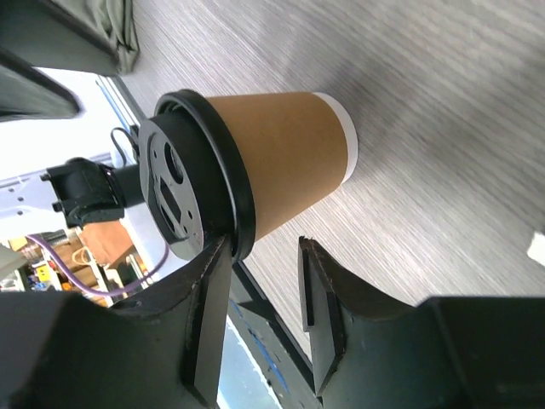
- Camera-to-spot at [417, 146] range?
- 6.4 in
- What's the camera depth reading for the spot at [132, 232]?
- 38.5 in
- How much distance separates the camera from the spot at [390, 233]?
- 7.7 in
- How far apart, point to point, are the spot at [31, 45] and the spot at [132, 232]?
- 34.1 in
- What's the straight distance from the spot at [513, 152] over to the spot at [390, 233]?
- 3.1 in
